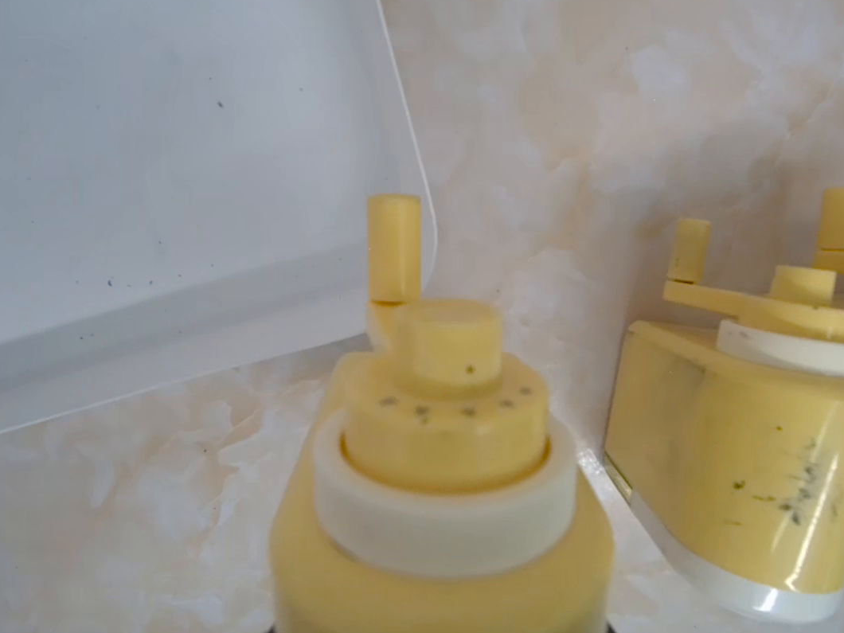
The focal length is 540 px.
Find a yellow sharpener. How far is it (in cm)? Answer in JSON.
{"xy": [746, 406], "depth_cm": 13.4}
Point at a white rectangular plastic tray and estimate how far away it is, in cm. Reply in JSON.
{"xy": [50, 130], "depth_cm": 19.1}
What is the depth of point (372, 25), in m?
0.19
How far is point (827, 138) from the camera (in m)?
0.20
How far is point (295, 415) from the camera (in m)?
0.21
